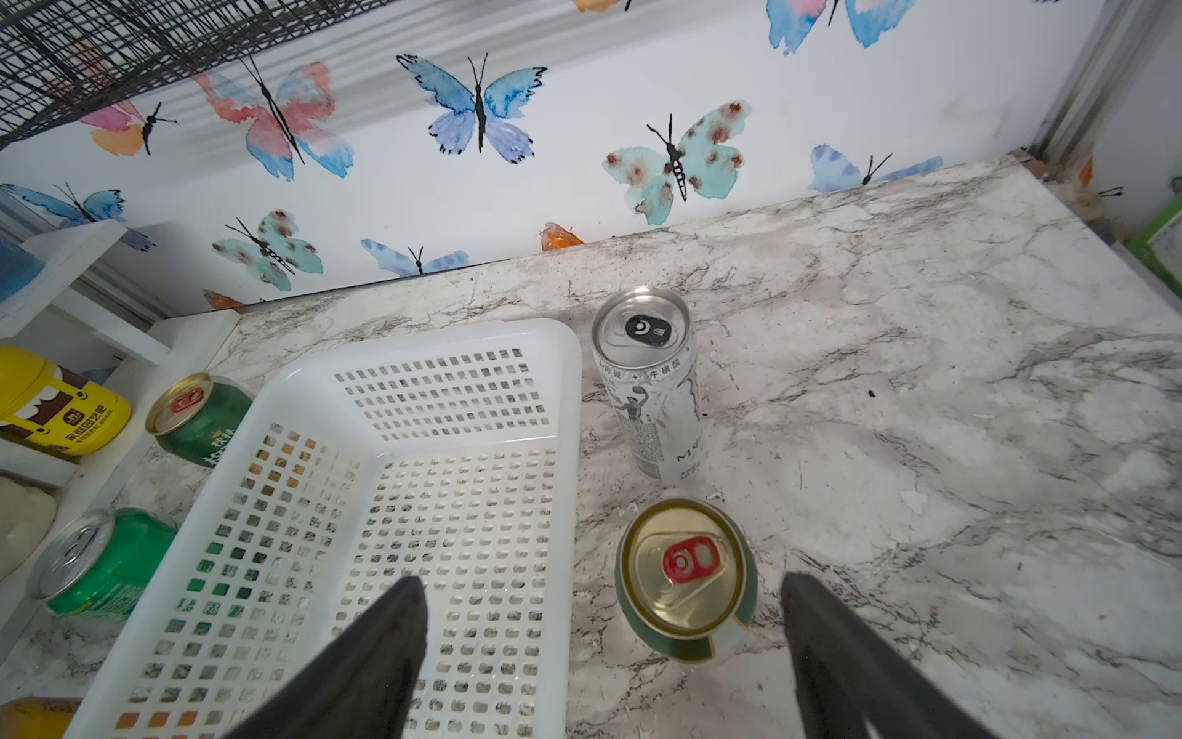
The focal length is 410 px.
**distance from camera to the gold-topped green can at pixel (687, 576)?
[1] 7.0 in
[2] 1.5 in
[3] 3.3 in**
1

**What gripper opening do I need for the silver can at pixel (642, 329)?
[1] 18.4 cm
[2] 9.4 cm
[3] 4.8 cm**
3

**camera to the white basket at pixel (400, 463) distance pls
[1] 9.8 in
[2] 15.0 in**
2

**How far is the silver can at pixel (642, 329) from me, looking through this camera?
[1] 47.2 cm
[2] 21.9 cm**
2

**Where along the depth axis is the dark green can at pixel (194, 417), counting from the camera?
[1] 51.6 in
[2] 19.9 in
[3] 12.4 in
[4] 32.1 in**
3

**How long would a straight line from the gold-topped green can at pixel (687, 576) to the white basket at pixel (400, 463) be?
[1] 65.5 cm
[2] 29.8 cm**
2

